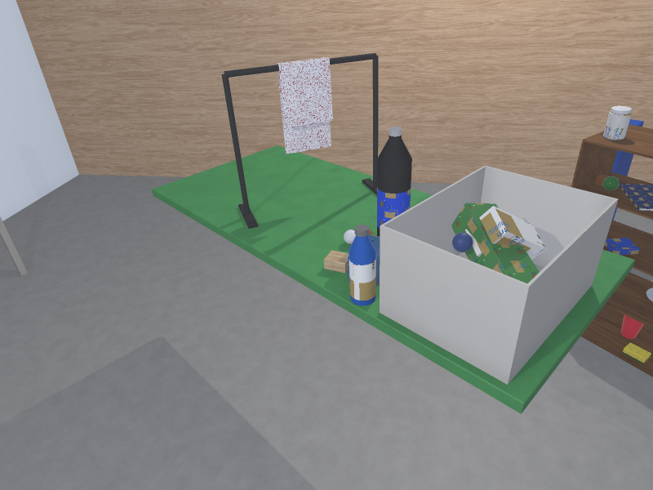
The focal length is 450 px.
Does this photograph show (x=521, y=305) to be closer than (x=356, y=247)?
Yes

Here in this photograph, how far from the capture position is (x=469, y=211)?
0.925m

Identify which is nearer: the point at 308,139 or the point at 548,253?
the point at 548,253

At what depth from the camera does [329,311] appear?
94.20 inches

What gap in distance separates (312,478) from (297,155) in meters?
1.236

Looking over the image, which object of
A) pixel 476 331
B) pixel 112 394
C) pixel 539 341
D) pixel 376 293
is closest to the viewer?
pixel 476 331

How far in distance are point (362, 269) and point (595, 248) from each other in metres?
0.483

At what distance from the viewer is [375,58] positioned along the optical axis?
52.33 inches

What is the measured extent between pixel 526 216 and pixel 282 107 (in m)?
0.732

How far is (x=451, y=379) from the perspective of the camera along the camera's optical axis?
196.1 cm

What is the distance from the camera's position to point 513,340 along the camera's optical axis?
0.768m

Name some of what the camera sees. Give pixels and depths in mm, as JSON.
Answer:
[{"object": "ball", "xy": [462, 242], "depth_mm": 892}, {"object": "bottle", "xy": [393, 178], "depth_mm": 1144}, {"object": "block", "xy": [336, 261], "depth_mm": 1137}]

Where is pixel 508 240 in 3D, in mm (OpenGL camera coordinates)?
(348, 9, -870)

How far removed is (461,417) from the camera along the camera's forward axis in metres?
1.794

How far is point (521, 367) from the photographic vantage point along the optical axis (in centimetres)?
84.4

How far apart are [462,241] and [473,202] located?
0.282 m

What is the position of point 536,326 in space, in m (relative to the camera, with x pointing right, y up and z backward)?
(0.380, -0.147, -0.821)

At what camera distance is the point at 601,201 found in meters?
0.954
